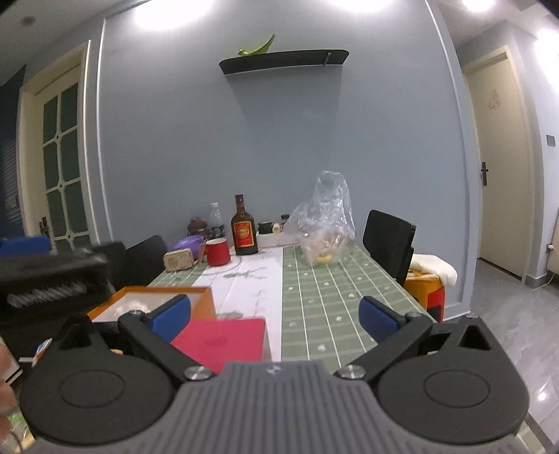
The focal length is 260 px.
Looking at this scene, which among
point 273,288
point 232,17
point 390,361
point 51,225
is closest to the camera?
point 390,361

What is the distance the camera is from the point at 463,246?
127.0cm

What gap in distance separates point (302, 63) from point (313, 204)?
0.696 meters

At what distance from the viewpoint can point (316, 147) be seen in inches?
46.07

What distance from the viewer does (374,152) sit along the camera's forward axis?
1169 millimetres

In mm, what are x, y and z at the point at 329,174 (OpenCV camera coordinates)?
(238, -263, 1113)

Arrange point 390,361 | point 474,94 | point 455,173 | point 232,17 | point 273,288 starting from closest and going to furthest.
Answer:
point 390,361, point 273,288, point 232,17, point 455,173, point 474,94

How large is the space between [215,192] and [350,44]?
1046 millimetres

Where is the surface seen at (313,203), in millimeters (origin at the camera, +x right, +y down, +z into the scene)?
(153, -125, 1049)

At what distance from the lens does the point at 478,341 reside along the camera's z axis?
6.5 centimetres

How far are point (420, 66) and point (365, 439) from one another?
160.9cm

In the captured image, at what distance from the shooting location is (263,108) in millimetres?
1132

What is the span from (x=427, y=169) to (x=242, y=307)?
1.163m

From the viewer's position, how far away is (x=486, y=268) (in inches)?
80.41

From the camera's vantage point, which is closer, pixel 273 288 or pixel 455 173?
pixel 273 288

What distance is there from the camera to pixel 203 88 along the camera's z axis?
1107mm

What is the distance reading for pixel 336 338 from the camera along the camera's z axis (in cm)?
45.7

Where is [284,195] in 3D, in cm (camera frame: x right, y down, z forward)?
(4.1, -18.2, 121.7)

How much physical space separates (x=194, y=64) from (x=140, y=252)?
95.1 cm

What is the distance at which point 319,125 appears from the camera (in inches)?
45.18

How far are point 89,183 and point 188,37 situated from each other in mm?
977

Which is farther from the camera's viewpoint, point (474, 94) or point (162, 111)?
point (474, 94)
